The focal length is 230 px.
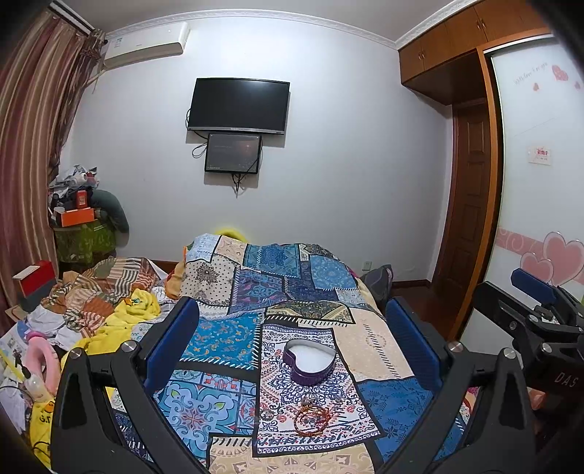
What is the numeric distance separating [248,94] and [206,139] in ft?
1.530

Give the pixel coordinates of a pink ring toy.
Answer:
(40, 361)

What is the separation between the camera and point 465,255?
5.248 ft

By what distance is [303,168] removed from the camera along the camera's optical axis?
5.541 ft

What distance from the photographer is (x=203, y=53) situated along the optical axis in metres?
1.309

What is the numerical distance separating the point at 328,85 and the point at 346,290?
160.8cm

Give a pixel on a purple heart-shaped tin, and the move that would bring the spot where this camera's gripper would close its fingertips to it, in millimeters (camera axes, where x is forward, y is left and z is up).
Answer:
(309,363), offset (232, -31, -201)

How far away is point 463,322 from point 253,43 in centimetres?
258.2

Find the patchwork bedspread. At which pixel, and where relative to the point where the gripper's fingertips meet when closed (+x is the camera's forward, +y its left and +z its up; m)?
[226,339], offset (0.306, 0.143, -0.193)

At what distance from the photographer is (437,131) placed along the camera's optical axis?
1796 mm

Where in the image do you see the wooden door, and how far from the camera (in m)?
(471, 219), 1.561 m

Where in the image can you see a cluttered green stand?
(84,237)

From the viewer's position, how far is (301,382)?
326 millimetres

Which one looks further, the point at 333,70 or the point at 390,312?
the point at 333,70

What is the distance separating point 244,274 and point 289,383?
0.575m

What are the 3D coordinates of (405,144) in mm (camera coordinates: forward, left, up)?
(1777, -1047, 835)

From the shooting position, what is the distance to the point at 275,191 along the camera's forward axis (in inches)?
66.86

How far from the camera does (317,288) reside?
90.8cm

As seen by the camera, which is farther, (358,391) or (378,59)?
(378,59)

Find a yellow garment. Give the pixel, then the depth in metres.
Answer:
[120, 314], 0.525 metres

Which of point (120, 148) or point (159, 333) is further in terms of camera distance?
point (120, 148)

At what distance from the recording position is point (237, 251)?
1005 mm

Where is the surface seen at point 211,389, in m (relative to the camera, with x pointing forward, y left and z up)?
(0.281, 0.132, -0.251)
